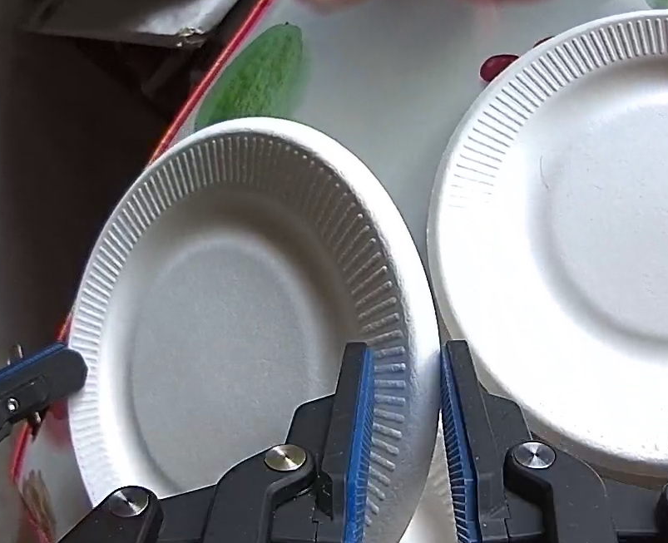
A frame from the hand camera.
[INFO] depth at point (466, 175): 18.2 centimetres
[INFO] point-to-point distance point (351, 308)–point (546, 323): 6.6 centimetres
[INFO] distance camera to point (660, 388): 12.8 centimetres
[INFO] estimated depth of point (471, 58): 21.9 centimetres
